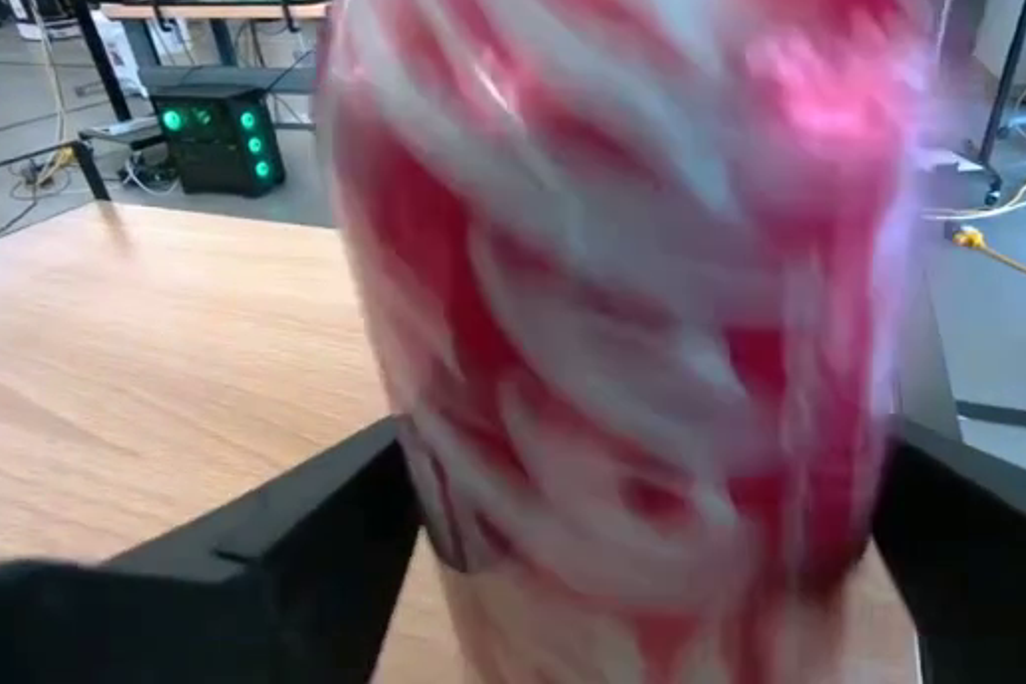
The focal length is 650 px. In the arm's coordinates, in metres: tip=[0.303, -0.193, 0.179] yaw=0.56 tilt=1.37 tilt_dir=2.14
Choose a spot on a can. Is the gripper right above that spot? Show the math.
Can: at (635, 285)
Where the gripper would land: (653, 609)
Offset right in the image ≈ -0.001 m
Offset up in the image ≈ -0.029 m (measured parallel to the ground, though from here the point appears above the landing spot)
Image right, in the arm's axes = (cos(yaw), sin(yaw)) = (cos(0.56), sin(0.56)) = (0.847, 0.531)
Image up, in the arm's axes = (-sin(yaw), cos(yaw)) = (-0.531, 0.847)
Move = offset right × image right + offset up × image up = -0.001 × (0.847, 0.531) + (-0.029) × (-0.531, 0.847) = (0.015, -0.025) m
Goal = tip + move = (0.303, -0.193) + (0.015, -0.025) = (0.318, -0.218) m
Length of the move = √(0.015² + (-0.025)²) = 0.029 m
Lined up (within 0.02 m)? 0.029 ≥ 0.02, so no
